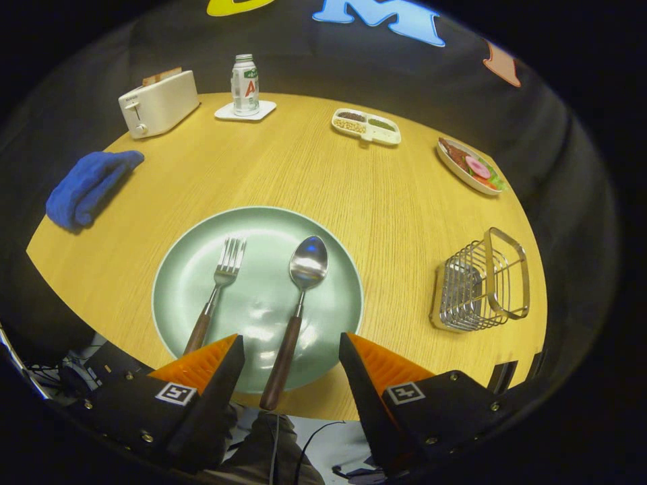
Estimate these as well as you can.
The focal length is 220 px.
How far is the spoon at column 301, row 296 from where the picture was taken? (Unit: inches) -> 8.2 in
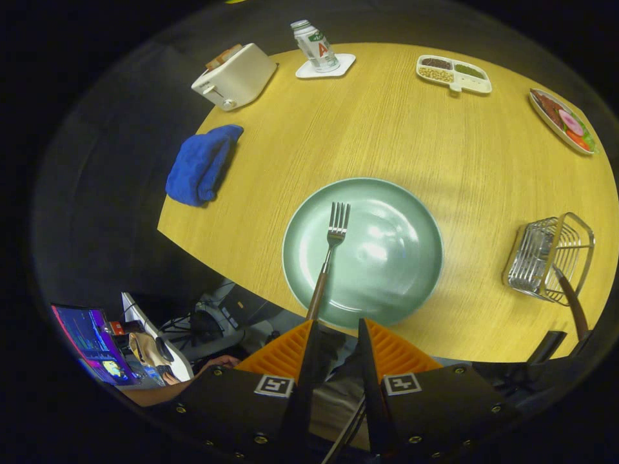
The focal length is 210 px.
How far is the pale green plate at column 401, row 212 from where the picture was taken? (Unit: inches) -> 10.0 in
